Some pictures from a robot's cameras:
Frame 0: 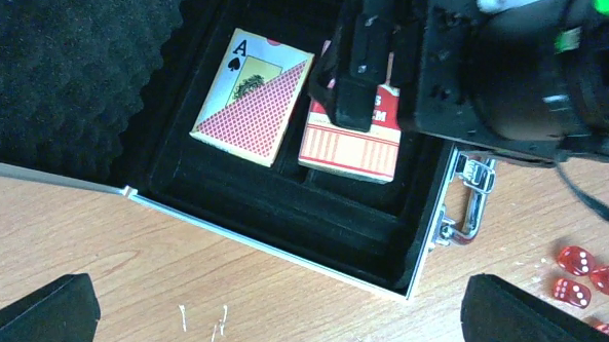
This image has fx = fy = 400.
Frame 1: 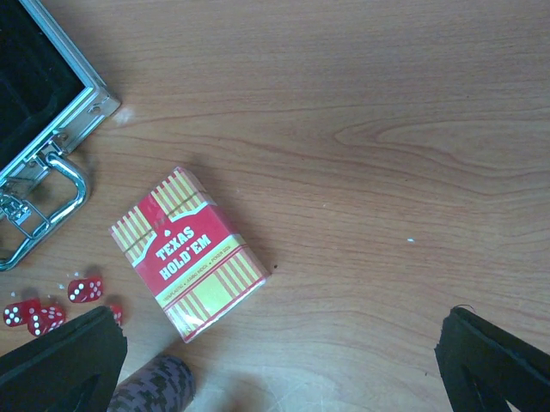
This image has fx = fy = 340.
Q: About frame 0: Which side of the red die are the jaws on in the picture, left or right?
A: left
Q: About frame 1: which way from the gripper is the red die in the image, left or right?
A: left
